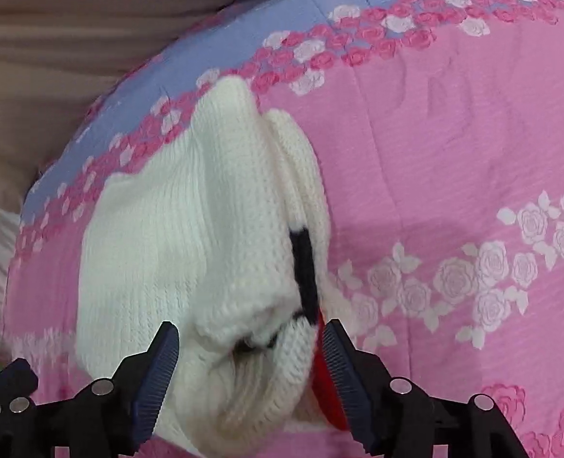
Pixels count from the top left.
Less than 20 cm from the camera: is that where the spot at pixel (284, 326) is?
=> Yes
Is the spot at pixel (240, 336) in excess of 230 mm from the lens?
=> No
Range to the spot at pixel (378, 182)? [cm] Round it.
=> 18
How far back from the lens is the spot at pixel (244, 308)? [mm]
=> 108
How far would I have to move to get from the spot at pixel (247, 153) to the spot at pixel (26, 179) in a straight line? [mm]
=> 831
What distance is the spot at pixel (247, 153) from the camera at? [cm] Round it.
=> 14
